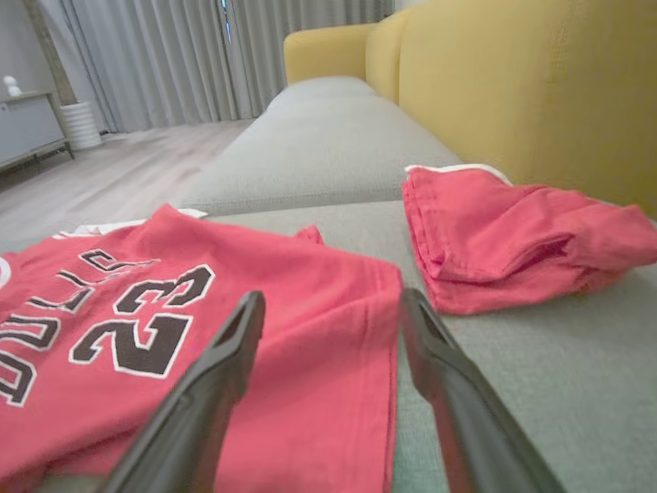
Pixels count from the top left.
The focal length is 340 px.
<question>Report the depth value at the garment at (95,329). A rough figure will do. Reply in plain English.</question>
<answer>The garment at (95,329) sits 233 millimetres from the camera.</answer>
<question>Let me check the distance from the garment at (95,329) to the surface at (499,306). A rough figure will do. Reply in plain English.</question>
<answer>The distance from the garment at (95,329) to the surface at (499,306) is 279 millimetres.</answer>
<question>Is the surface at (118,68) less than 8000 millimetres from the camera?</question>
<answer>Yes</answer>
